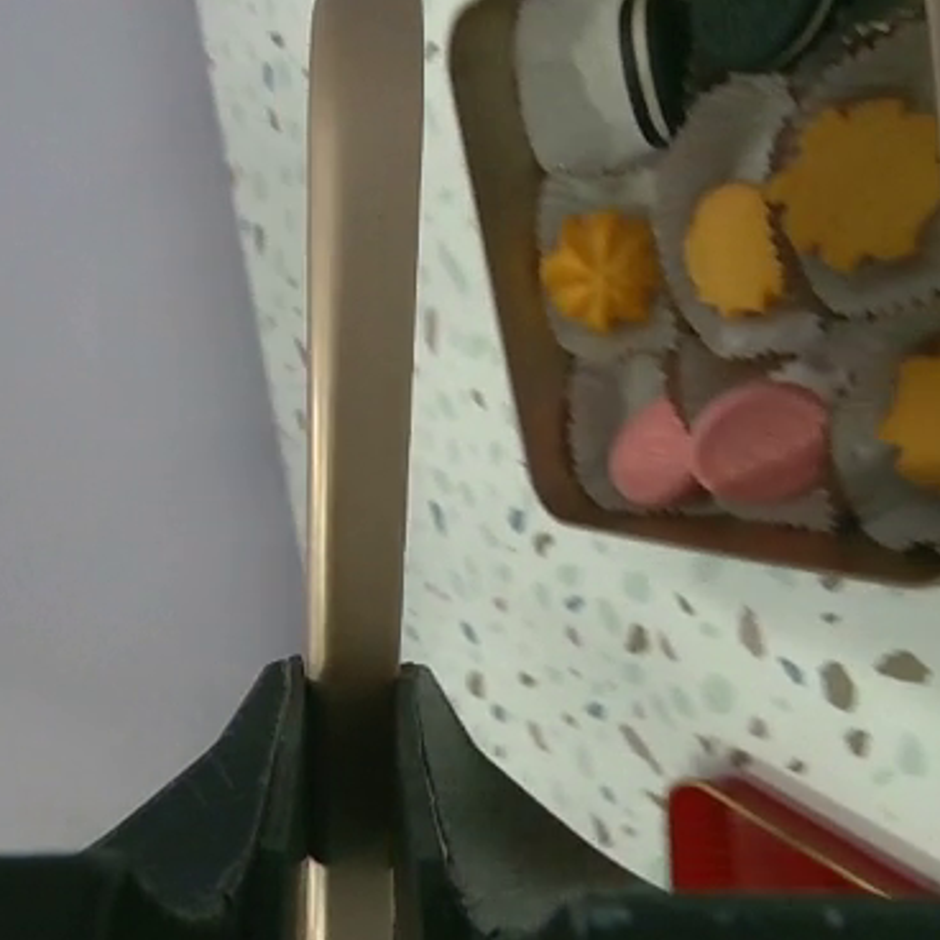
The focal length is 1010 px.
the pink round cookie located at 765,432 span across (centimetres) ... 4
